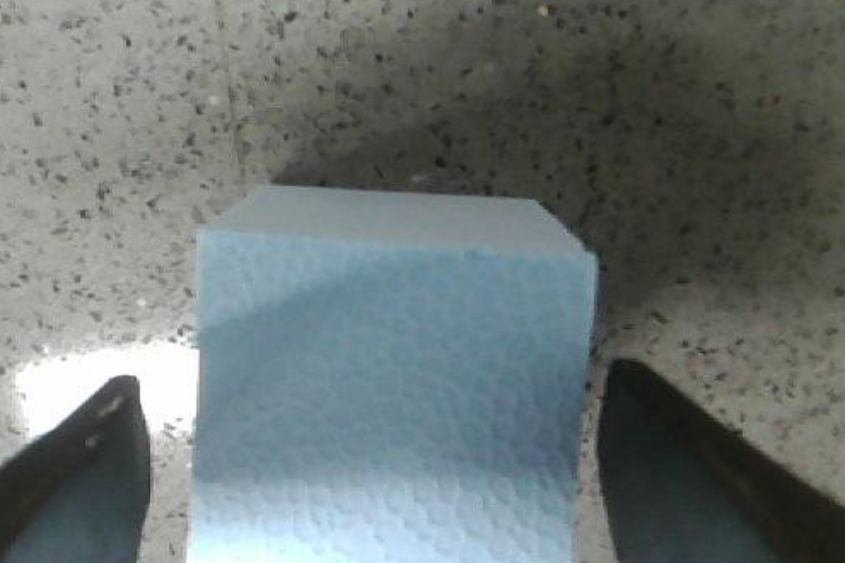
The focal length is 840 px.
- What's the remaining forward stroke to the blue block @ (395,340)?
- 1.5 centimeters
